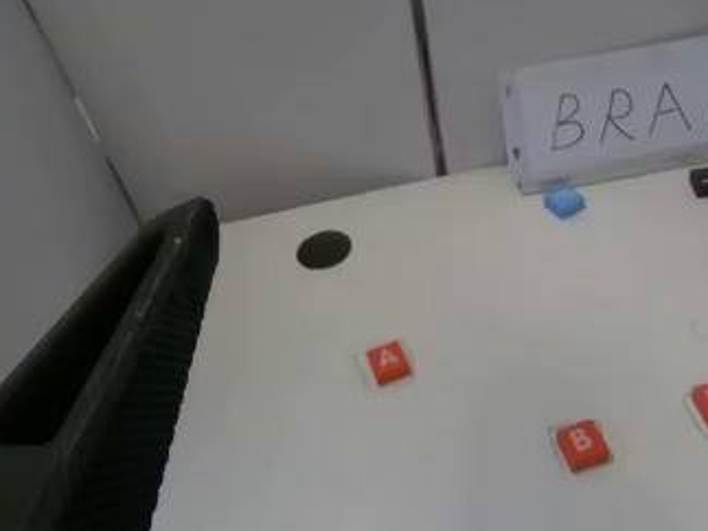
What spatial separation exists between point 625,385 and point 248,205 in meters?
0.456

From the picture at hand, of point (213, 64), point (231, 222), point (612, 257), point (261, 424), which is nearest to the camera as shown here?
point (261, 424)

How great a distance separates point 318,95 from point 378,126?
71 millimetres

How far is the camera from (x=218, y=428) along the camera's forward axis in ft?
1.994

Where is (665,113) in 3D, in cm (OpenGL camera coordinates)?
(33.0, 16.1, -71.6)

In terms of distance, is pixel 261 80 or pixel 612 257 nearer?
pixel 612 257

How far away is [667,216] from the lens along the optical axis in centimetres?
67.8

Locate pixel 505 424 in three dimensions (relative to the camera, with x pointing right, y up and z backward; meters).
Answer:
(0.120, -0.125, -0.551)

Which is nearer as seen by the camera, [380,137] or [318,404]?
[318,404]

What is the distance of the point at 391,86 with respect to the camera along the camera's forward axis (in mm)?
719

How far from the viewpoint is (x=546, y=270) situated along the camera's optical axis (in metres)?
0.658

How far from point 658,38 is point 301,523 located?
0.583 meters

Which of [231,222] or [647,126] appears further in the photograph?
[231,222]

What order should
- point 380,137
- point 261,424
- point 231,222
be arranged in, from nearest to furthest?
point 261,424 < point 380,137 < point 231,222

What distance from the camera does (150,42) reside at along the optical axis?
67.7cm

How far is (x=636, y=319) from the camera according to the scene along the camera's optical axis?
1.953ft

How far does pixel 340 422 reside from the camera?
584 mm

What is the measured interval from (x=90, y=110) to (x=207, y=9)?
16.5cm

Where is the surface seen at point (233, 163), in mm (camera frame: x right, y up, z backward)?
(-127, 110, -778)

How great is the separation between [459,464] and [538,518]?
7.2 cm

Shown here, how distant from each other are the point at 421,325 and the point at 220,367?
186 millimetres

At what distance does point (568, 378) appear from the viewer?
0.569 metres

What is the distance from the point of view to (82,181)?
733 mm
